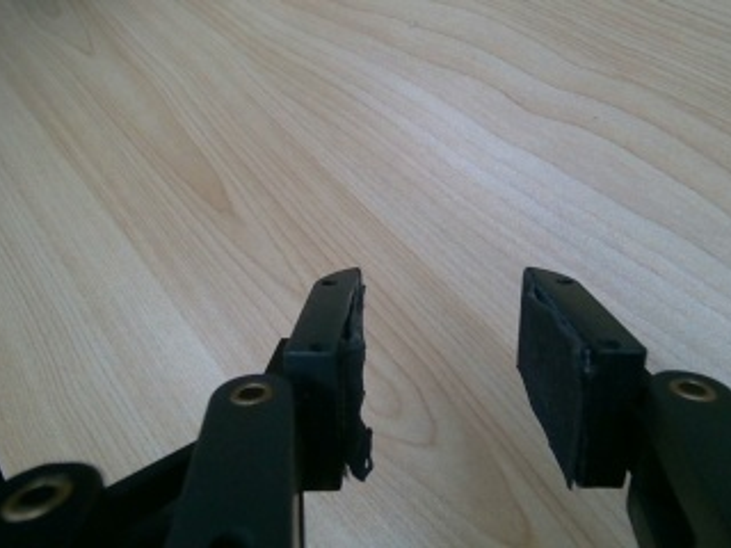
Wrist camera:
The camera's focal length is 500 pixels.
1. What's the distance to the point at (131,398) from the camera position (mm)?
Around 180 mm
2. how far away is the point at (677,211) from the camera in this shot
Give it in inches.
Around 6.1 in
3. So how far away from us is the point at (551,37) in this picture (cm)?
Around 19.4 cm
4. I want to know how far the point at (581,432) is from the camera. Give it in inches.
Around 2.8 in
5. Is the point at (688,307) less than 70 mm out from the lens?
No
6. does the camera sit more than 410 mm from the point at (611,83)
No
